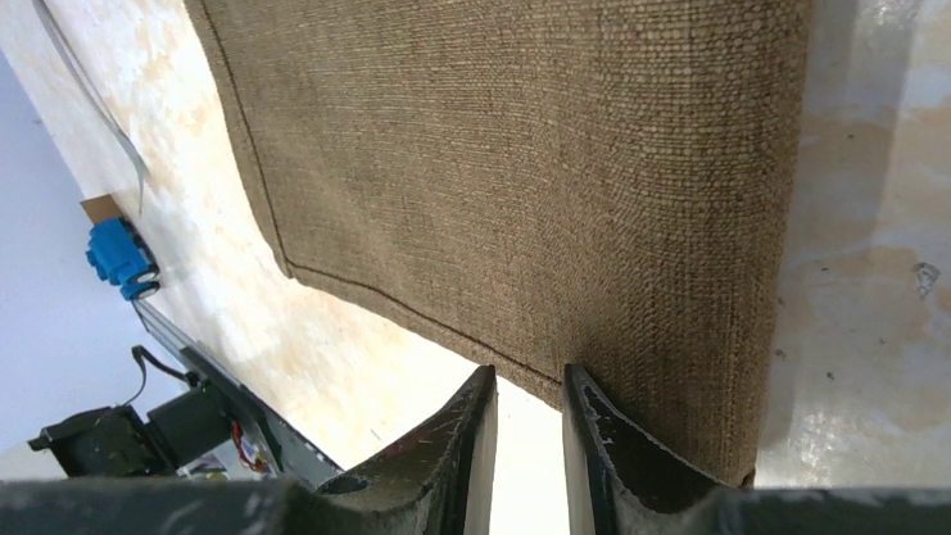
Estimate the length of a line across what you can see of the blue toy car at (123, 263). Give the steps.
Actual size ≈ 8.3 cm
Edge pixels: (99, 223), (144, 297)
Size in the image = √((144 - 99)² + (297 - 223)²) = 87 px
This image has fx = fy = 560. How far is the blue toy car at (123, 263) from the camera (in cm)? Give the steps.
Depth = focal length × actual size / size in the image = 560 × 8.3 / 87 = 53.4 cm
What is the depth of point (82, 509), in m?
0.032
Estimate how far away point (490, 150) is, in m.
0.139
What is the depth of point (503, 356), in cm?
17.5
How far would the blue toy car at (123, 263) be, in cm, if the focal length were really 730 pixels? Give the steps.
Depth = focal length × actual size / size in the image = 730 × 8.3 / 87 = 69.6 cm
